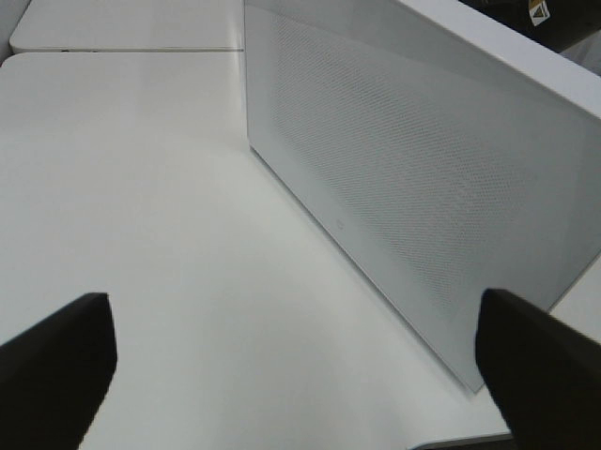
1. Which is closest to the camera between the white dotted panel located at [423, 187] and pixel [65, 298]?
the white dotted panel located at [423, 187]
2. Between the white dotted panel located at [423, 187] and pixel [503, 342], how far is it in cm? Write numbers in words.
twenty-one centimetres
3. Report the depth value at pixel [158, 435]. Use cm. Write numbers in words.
thirty-three centimetres
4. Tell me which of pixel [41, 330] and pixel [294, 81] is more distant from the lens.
pixel [294, 81]
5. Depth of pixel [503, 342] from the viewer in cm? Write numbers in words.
eleven centimetres
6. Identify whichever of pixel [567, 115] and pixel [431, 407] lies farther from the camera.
pixel [431, 407]
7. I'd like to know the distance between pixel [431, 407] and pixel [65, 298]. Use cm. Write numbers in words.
thirty-one centimetres
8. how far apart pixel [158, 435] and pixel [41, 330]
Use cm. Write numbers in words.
twenty-eight centimetres
